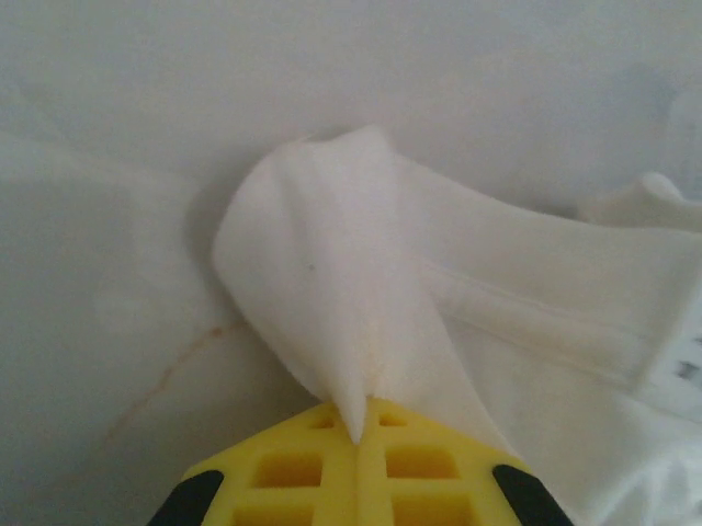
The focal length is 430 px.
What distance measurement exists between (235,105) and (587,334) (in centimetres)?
10.8

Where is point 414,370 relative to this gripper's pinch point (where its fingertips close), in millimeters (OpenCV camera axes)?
(13, -10, 7)

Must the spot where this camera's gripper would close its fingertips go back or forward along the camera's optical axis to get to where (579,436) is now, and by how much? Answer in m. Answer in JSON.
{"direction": "forward", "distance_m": 0.023}

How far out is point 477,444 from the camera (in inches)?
2.79

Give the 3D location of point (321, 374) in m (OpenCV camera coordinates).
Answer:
(-0.006, 0.022, 0.087)

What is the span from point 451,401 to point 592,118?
12.9cm

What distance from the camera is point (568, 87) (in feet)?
0.508

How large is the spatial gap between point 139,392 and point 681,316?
13.6cm

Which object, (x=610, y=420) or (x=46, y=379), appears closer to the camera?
(x=46, y=379)

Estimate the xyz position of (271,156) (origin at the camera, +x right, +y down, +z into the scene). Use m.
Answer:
(-0.017, -0.022, 0.089)

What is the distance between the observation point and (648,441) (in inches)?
4.58

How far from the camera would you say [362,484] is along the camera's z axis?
0.060 m

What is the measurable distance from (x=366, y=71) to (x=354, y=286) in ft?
0.175

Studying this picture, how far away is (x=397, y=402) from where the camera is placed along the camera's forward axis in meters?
0.095

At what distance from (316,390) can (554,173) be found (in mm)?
116

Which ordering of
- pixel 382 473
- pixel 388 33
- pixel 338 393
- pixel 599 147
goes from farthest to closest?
pixel 599 147 > pixel 388 33 > pixel 338 393 > pixel 382 473

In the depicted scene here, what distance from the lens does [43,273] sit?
0.232 feet

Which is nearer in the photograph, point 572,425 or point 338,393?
point 338,393

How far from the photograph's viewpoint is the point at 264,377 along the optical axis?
3.71 inches

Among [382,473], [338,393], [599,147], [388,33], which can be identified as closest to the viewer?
[382,473]

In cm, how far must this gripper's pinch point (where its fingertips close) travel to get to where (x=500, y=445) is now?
4.0

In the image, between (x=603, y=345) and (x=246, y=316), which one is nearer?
(x=246, y=316)

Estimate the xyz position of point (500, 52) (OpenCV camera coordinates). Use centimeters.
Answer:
(4.6, -6.5, 13.3)

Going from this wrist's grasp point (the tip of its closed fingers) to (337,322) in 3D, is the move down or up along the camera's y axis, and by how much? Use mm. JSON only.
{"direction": "up", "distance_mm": 23}

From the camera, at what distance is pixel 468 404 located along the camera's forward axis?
0.346ft

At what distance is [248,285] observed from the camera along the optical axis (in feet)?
0.288
